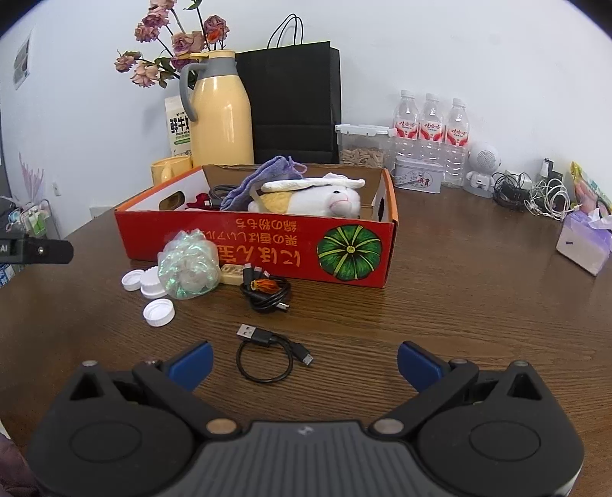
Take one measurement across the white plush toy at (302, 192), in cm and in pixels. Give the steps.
Physical size ≈ 10.4 cm
Edge pixels: (262, 190), (359, 196)
Size in pixels = √((359 − 262)² + (196 − 190)²) = 97 px
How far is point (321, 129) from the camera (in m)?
0.58
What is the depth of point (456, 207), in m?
0.49
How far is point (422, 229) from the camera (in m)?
0.40
